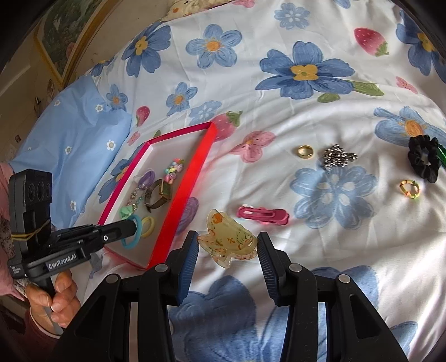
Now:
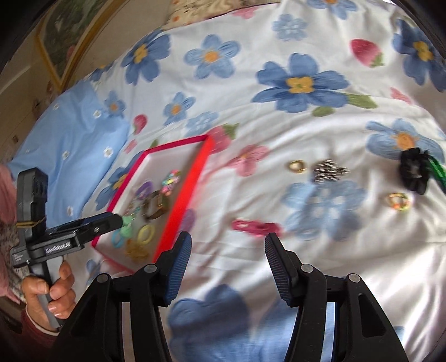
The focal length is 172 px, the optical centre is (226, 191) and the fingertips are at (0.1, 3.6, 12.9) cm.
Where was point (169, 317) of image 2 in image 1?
[171, 312]
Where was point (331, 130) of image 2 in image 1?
[337, 115]
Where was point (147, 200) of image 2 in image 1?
[149, 190]
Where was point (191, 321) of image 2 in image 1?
[193, 315]
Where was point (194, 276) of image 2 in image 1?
[197, 267]
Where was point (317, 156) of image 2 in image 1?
[324, 142]
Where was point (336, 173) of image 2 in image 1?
[344, 159]
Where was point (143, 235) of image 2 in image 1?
[144, 227]
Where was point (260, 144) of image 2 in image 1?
[265, 130]
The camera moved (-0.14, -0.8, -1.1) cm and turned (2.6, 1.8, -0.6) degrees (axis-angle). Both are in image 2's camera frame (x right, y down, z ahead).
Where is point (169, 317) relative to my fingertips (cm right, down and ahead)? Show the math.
Same point in image 1: (171, 312)
Lens distortion: too large to triangulate
Depth by eye ≈ 14.5 cm
Right of the camera ≈ -6.2 cm
Down from the camera ≈ 14.1 cm
Offset = (right, down, depth) - fingertips = (-6.2, 14.1, 14.5) - (0.1, 3.6, 12.9) = (-6.3, 10.5, 1.6) cm
Between the fingers? no
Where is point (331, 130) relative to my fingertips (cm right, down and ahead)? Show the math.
Same point in image 1: (337, 115)
Lens distortion: too large to triangulate
Depth by eye ≈ 25.0 cm
Right of the camera ≈ 18.7 cm
Down from the camera ≈ -10.8 cm
Offset = (right, down, depth) - fingertips = (18.7, -10.8, 25.0) - (0.1, 3.6, 12.9) = (18.6, -14.4, 12.1) cm
Between the fingers? no
